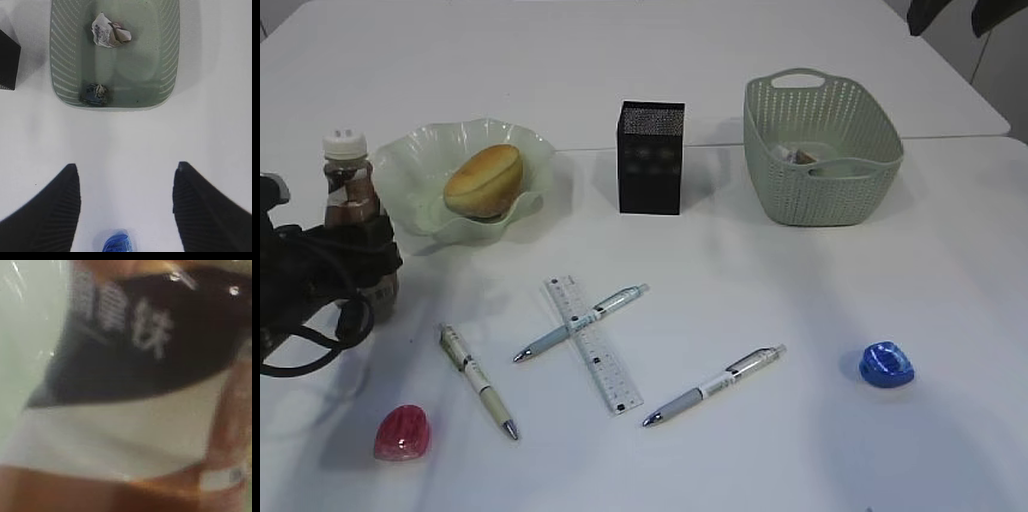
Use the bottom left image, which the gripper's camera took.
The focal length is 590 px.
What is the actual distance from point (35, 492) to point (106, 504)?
1.2cm

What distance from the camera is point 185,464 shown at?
0.092 metres

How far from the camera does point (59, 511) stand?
0.291 ft

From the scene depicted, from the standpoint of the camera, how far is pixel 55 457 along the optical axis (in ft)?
0.300

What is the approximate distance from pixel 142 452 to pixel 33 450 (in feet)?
0.058

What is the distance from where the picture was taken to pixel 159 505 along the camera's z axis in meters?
0.089

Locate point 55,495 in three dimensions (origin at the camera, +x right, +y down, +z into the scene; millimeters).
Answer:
(-11, 17, 89)

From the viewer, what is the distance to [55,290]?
31.3 centimetres

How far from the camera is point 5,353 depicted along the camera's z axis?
283mm

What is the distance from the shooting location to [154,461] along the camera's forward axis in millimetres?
91

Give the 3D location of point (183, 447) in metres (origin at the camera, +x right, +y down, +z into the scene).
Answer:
(0.009, 0.010, 0.092)

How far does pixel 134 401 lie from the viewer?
0.093 m

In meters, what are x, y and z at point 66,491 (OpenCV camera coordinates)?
(-0.009, 0.016, 0.089)

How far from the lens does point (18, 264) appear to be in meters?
0.299
